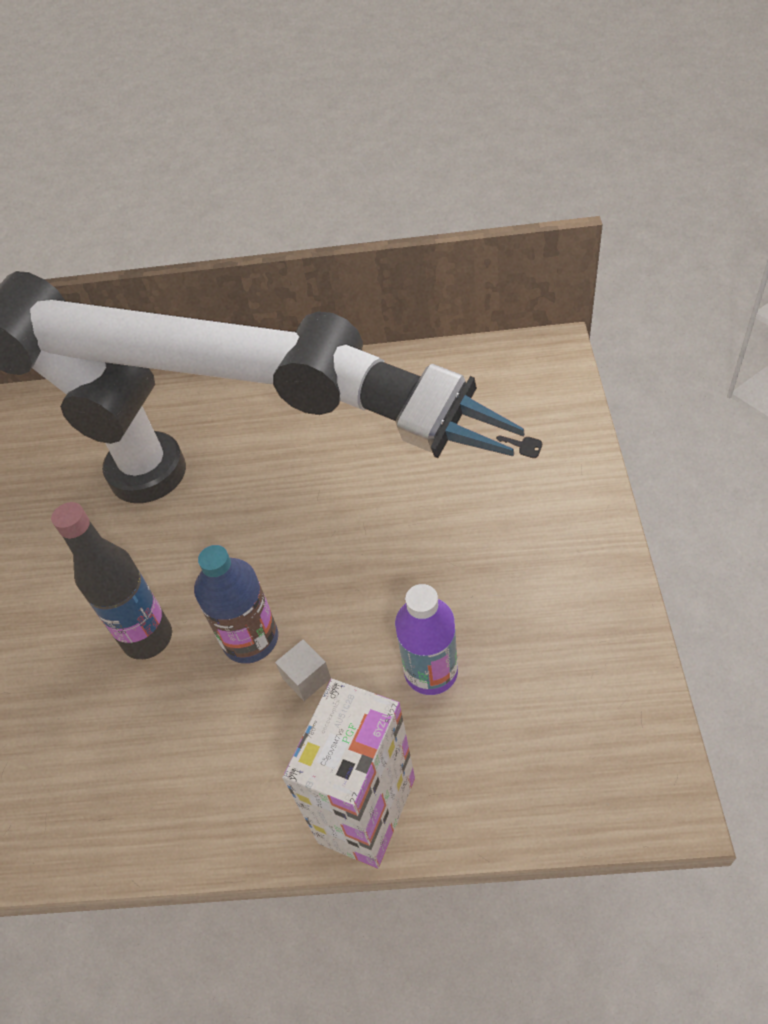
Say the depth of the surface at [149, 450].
roughly 107.1 cm

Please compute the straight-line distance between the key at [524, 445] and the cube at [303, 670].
roughly 32.7 cm

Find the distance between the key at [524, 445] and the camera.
roughly 87.1 cm

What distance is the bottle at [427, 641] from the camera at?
roughly 81.4 cm

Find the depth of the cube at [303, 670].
roughly 88.9 cm

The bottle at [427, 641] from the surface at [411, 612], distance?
roughly 3.6 cm

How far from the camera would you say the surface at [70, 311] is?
roughly 93.4 cm

